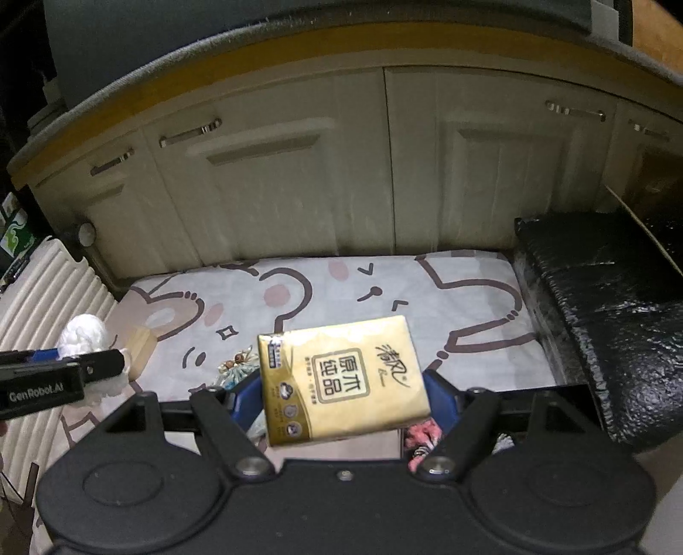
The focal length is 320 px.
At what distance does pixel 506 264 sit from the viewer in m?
0.466

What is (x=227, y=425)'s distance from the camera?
71 millimetres

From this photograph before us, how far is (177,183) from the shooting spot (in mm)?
425

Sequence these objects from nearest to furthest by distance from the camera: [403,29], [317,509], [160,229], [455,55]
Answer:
1. [317,509]
2. [403,29]
3. [455,55]
4. [160,229]

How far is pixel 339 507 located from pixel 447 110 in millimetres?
416

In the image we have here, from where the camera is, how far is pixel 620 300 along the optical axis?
280mm

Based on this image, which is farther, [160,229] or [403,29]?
[160,229]

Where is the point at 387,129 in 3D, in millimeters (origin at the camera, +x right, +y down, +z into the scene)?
(49, -214, 364)

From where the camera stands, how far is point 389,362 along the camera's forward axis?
0.126 m

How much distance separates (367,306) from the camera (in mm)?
441

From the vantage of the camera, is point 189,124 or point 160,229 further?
point 160,229

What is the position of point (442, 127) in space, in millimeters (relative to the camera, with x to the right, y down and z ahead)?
(120, -218, 354)

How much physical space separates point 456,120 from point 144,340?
0.543 meters

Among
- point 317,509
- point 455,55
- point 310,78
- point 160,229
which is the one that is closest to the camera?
point 317,509

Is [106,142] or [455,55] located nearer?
[455,55]

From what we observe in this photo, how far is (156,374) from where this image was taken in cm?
39.5

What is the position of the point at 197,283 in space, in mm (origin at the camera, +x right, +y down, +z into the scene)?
(-267, -24, 518)

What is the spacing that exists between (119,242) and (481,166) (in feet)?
2.146

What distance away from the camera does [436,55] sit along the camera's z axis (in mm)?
272

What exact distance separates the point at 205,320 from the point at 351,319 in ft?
0.749

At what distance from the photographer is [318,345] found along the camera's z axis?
0.128m

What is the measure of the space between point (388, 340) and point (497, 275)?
0.386 metres

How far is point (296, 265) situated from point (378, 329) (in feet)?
1.297
